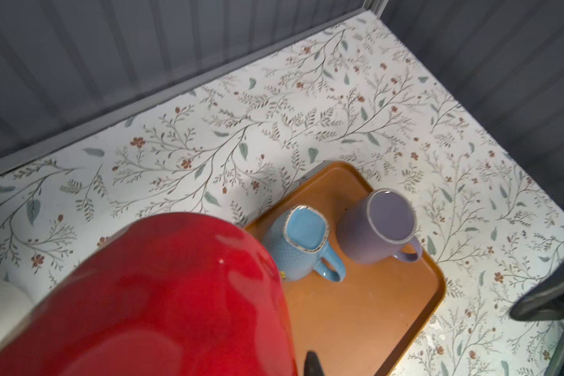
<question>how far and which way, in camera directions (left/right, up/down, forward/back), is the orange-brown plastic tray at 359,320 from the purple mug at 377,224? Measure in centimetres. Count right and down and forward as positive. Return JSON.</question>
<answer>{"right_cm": -1.3, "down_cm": 12.9, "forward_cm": 4.0}</answer>
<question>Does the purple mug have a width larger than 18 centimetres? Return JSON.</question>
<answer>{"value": false}</answer>
